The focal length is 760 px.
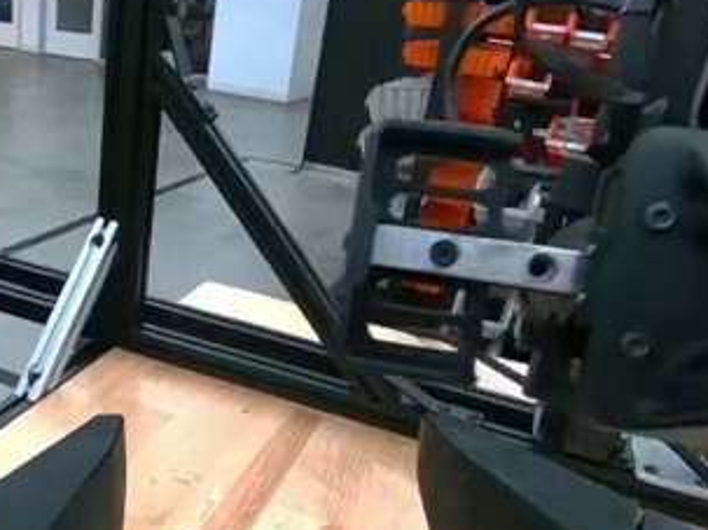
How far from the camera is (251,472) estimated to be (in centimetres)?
50.7

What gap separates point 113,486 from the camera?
0.288 ft

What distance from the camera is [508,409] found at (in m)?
0.607

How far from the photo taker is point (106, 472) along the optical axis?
0.272ft

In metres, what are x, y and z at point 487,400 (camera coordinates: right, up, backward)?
(0.099, -0.105, -0.611)

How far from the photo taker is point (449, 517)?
0.098m

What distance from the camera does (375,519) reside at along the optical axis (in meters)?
0.498

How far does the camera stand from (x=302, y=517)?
0.481 meters

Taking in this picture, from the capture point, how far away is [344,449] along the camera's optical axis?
22.20 inches

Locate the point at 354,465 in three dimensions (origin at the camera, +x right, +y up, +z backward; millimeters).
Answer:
(-1, -145, -548)

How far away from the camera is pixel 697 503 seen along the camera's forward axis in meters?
0.551
